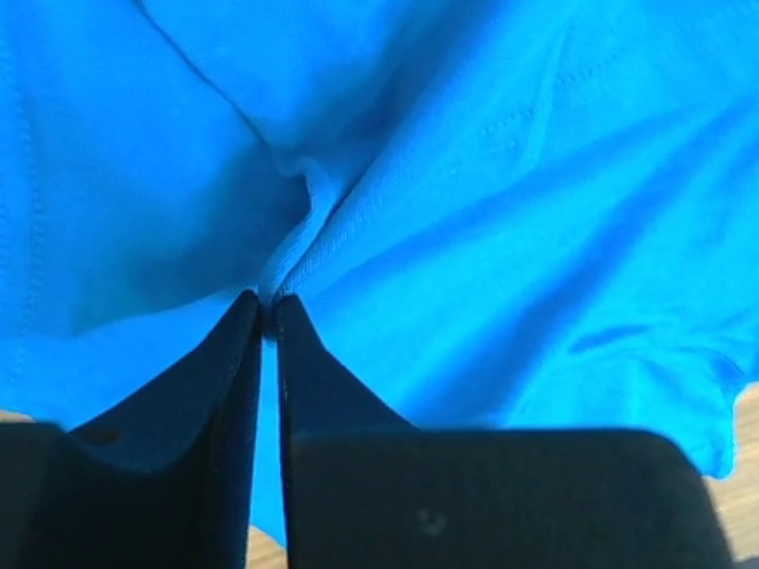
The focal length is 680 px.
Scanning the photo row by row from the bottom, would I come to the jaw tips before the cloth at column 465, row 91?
yes
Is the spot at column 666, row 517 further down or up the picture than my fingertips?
down
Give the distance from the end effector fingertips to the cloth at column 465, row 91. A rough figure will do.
roughly 6 centimeters
